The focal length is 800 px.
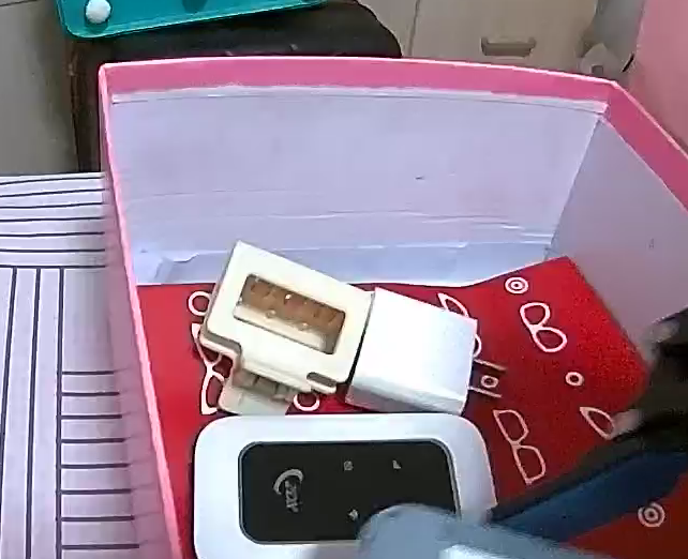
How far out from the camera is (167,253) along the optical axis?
1.005 ft

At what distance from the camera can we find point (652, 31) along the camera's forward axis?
1017mm

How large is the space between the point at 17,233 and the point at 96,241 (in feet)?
0.121

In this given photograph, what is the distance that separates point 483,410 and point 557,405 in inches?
1.16

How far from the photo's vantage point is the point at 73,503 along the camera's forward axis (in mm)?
241

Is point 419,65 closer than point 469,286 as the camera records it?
Yes

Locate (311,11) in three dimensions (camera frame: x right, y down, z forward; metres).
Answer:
(-0.027, -0.307, 0.879)

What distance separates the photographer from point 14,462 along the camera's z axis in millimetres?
248

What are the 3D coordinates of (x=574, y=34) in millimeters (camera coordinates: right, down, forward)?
(395, -411, 1256)

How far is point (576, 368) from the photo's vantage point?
11.95 inches

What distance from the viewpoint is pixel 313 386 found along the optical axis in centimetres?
27.2

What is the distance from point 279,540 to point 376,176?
0.479 ft

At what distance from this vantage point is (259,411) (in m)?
0.263

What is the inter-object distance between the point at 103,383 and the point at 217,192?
8.3 cm

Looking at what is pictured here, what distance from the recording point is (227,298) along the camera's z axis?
10.23 inches

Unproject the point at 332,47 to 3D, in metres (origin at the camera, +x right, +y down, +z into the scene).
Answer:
(-0.005, -0.253, 0.850)

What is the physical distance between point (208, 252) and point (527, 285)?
13.5 centimetres

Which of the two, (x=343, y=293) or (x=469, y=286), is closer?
(x=343, y=293)

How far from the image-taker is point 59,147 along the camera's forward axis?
3.283ft

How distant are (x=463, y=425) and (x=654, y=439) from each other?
9.7cm

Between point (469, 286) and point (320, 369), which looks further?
point (469, 286)
